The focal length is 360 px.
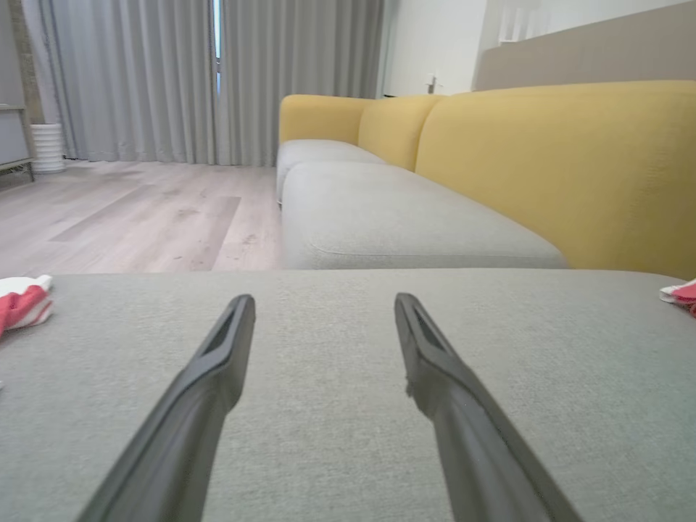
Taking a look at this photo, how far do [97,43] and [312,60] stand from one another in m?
1.907

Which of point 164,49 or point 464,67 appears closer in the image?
point 464,67

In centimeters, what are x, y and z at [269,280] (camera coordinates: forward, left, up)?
(41.5, 9.4, -2.4)

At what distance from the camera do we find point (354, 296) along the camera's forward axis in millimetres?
383

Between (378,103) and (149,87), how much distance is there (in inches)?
88.25

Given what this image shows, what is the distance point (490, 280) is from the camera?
1.532 ft

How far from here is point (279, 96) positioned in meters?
3.430

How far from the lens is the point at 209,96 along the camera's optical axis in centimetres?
330.6

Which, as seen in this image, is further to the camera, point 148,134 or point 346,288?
point 148,134

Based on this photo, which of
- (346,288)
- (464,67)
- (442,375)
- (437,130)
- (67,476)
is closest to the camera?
(442,375)

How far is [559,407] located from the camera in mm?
254

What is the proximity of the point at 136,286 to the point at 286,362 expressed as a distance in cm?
22.3

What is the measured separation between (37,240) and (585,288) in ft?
6.130

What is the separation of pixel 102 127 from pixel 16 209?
185.6 centimetres

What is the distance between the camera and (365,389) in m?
0.252

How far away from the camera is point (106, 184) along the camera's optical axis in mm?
2402

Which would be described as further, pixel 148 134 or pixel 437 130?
pixel 148 134

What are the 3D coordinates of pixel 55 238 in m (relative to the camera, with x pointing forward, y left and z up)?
(1.435, 1.273, 0.102)

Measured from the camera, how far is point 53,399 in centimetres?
21.5

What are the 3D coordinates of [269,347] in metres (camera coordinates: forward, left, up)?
(0.286, 0.065, -0.072)

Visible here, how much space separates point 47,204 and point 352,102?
6.984ft

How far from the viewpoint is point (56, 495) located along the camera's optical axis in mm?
161

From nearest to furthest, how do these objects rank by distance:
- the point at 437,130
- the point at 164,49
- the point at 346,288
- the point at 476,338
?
1. the point at 476,338
2. the point at 346,288
3. the point at 437,130
4. the point at 164,49
